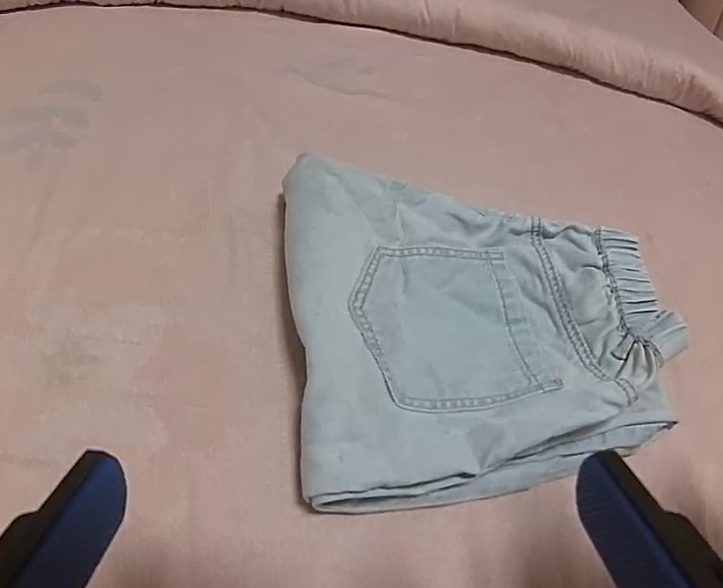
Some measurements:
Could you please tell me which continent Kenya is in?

Kenya is in Africa.

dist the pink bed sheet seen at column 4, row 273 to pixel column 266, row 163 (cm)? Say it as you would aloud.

twenty-one centimetres

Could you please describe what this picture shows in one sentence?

A folded pair of light blue denim bottoms with an elastic waistband lies on a pink sheet, with the two dark tips of a gripper visible at the lower corners.

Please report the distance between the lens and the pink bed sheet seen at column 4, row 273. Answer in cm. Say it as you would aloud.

twenty-eight centimetres

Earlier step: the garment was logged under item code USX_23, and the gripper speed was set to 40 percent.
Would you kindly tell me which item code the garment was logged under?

It was USX_23.

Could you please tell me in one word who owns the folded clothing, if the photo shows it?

Unknown

